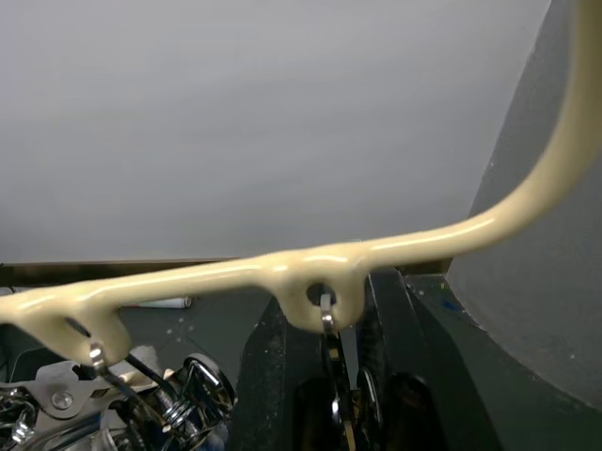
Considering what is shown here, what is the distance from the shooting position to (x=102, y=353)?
68 mm

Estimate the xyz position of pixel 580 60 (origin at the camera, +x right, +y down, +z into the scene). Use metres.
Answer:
(0.047, -0.027, 0.062)

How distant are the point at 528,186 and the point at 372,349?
4.2cm

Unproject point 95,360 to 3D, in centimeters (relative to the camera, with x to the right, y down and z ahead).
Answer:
(-3.9, 2.6, 6.8)

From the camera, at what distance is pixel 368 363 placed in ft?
0.223

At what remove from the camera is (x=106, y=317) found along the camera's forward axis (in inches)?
2.59

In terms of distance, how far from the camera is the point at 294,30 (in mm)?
631

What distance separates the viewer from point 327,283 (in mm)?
66

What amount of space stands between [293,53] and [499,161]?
0.491 metres

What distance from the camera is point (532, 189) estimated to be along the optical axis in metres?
0.068

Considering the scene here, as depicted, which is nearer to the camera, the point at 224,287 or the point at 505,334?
the point at 224,287

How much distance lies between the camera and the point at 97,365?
69mm

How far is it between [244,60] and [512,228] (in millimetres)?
678

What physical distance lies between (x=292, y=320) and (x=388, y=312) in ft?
0.059

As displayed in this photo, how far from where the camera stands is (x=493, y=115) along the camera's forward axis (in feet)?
2.448

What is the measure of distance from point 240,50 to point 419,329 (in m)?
0.682

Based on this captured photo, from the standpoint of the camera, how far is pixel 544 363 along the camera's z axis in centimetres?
80.2

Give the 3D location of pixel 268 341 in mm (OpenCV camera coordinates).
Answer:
(-6, 21, 65)

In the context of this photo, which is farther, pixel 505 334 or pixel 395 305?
pixel 505 334

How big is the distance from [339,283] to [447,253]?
0.021 meters
